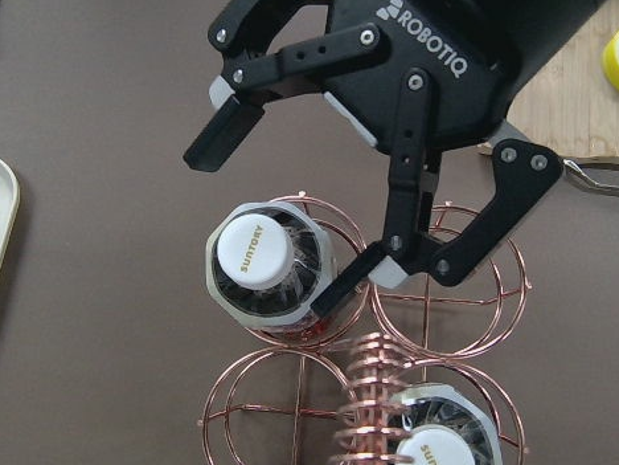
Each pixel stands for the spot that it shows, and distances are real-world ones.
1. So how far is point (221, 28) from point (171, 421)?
about 30.9 centimeters
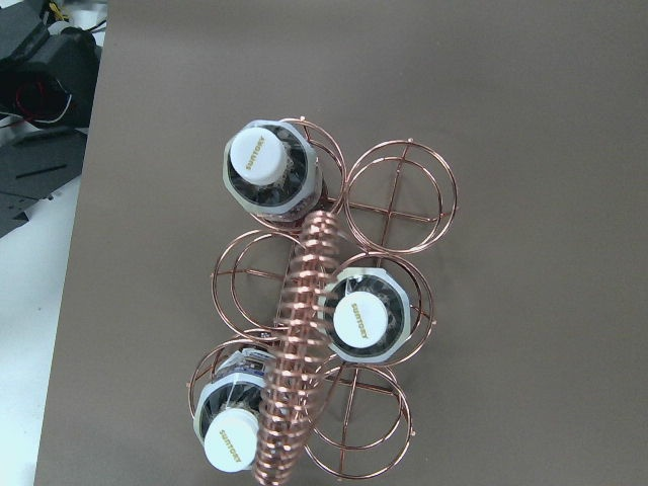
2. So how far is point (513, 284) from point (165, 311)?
about 35.1 centimeters
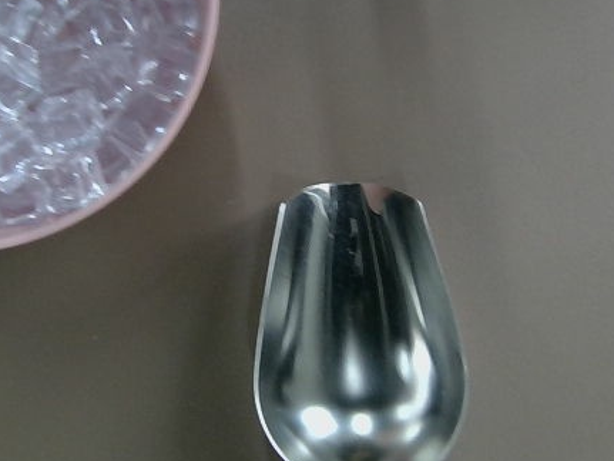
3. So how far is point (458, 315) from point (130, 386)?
about 19.1 centimeters
